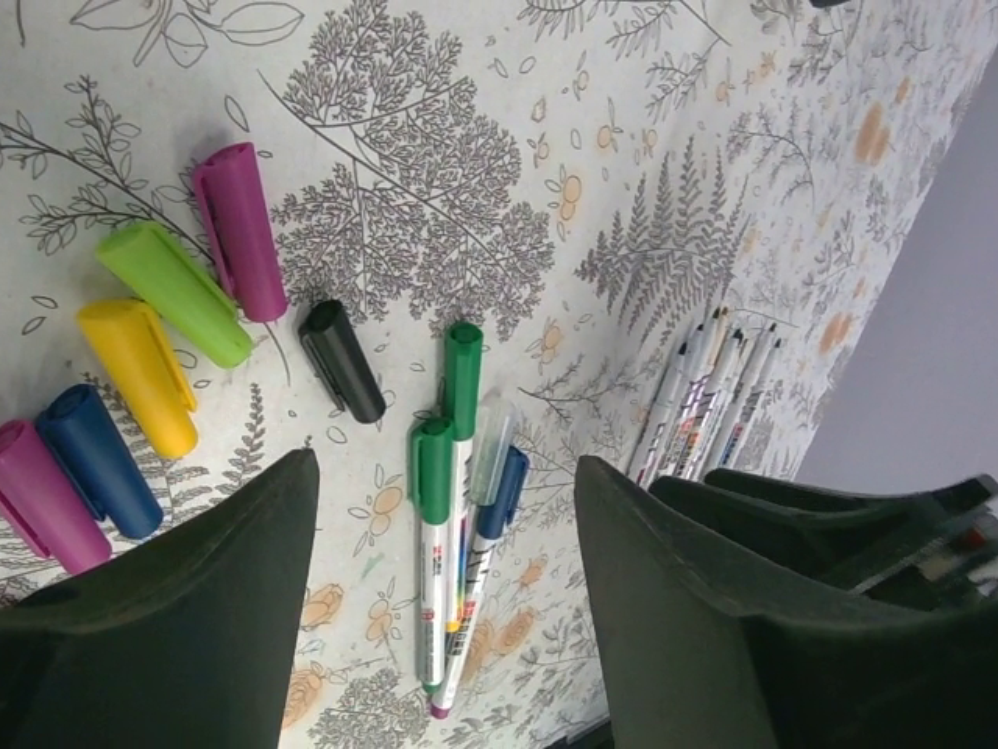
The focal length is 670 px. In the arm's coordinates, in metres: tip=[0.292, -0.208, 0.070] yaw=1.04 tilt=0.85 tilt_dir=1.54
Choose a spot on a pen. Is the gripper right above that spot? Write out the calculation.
Pen: at (431, 437)
Going straight down, the gripper lands at: (291, 370)
Offset right in the image ≈ 0.044 m
Offset up in the image ≈ -0.040 m
Image right, in the arm's axes = (cos(yaw), sin(yaw)) = (cos(1.04), sin(1.04)) = (0.506, 0.862)
Image up, in the arm's axes = (-sin(yaw), cos(yaw)) = (-0.862, 0.506)
Move = offset right * image right + offset up * image up = 0.044 * (0.506, 0.862) + (-0.040) * (-0.862, 0.506) = (0.057, 0.018) m
Goal = tip + move = (0.292, -0.208) + (0.057, 0.018) = (0.349, -0.190) m
Length of the move = sqrt(0.057^2 + 0.018^2) = 0.060 m
Lined up (within 0.02 m)? 0.060 >= 0.02, so no
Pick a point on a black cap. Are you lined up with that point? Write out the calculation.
Black cap: at (326, 331)
Going straight down, the gripper lands at: (291, 370)
Offset right in the image ≈ 0.006 m
Offset up in the image ≈ 0.014 m
Image right, in the arm's axes = (cos(yaw), sin(yaw)) = (cos(1.04), sin(1.04)) = (0.506, 0.862)
Image up, in the arm's axes = (-sin(yaw), cos(yaw)) = (-0.862, 0.506)
Move = offset right * image right + offset up * image up = 0.006 * (0.506, 0.862) + 0.014 * (-0.862, 0.506) = (-0.009, 0.012) m
Goal = tip + move = (0.292, -0.208) + (-0.009, 0.012) = (0.283, -0.196) m
Length of the move = sqrt((-0.009)^2 + 0.012^2) = 0.015 m
Lined up (within 0.02 m)? 0.015 < 0.02, so yes
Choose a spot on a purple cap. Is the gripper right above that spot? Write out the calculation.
Purple cap: at (225, 180)
Going straight down, the gripper lands at: (291, 370)
Offset right in the image ≈ -0.015 m
Offset up in the image ≈ 0.056 m
Image right, in the arm's axes = (cos(yaw), sin(yaw)) = (cos(1.04), sin(1.04)) = (0.506, 0.862)
Image up, in the arm's axes = (-sin(yaw), cos(yaw)) = (-0.862, 0.506)
Move = offset right * image right + offset up * image up = -0.015 * (0.506, 0.862) + 0.056 * (-0.862, 0.506) = (-0.056, 0.015) m
Goal = tip + move = (0.292, -0.208) + (-0.056, 0.015) = (0.236, -0.193) m
Length of the move = sqrt((-0.056)^2 + 0.015^2) = 0.058 m
Lined up (within 0.02 m)? 0.058 >= 0.02, so no
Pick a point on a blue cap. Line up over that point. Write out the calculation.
Blue cap: at (496, 515)
Going straight down, the gripper lands at: (291, 370)
Offset right in the image ≈ 0.080 m
Offset up in the image ≈ -0.095 m
Image right, in the arm's axes = (cos(yaw), sin(yaw)) = (cos(1.04), sin(1.04)) = (0.506, 0.862)
Image up, in the arm's axes = (-sin(yaw), cos(yaw)) = (-0.862, 0.506)
Move = offset right * image right + offset up * image up = 0.080 * (0.506, 0.862) + (-0.095) * (-0.862, 0.506) = (0.122, 0.021) m
Goal = tip + move = (0.292, -0.208) + (0.122, 0.021) = (0.414, -0.187) m
Length of the move = sqrt(0.122^2 + 0.021^2) = 0.124 m
Lined up already (within 0.02 m)? 0.124 >= 0.02, so no
